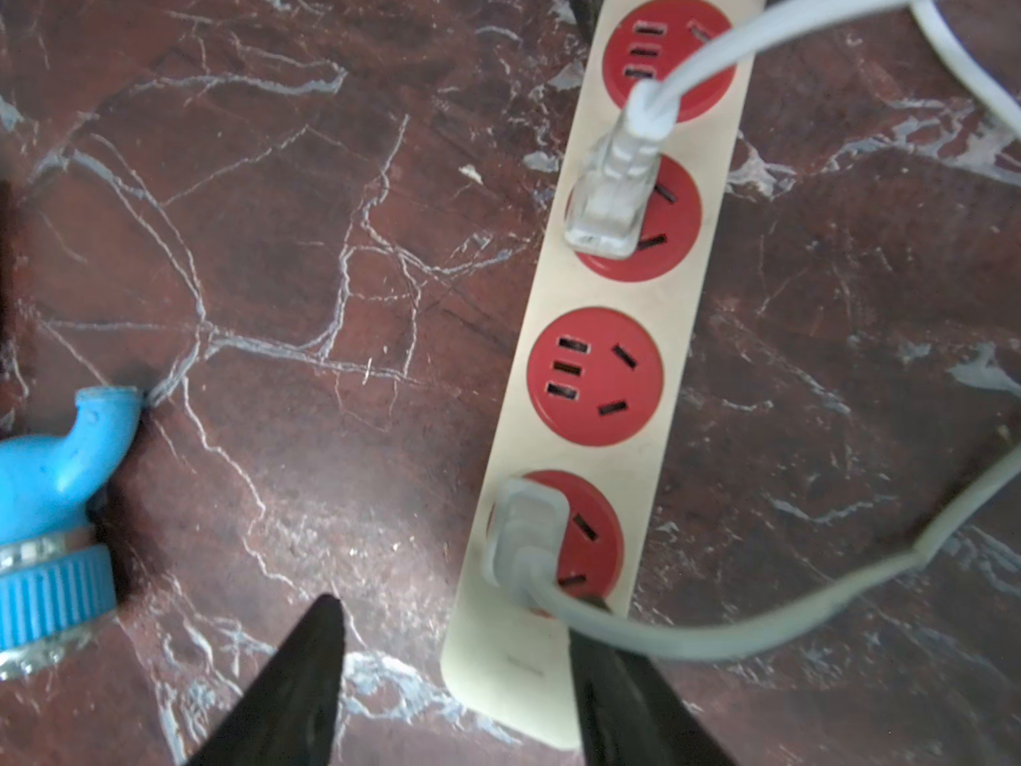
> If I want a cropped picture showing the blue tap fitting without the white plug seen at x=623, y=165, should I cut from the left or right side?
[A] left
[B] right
B
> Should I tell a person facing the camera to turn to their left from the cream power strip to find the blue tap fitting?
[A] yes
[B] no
B
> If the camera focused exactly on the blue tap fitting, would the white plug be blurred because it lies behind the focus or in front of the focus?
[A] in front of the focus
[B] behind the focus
A
